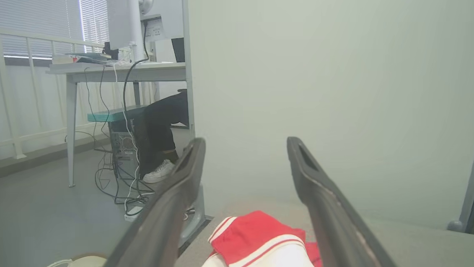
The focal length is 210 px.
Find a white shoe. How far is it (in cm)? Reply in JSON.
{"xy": [159, 171], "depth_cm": 154.3}
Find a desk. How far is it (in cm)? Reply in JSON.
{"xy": [106, 71], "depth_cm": 105.8}
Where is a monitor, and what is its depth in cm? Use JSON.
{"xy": [126, 14], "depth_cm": 106.6}
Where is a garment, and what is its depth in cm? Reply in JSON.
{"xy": [254, 236], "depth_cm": 31.2}
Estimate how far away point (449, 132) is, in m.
0.599
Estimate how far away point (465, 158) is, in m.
0.597
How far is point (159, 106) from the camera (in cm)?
148.5
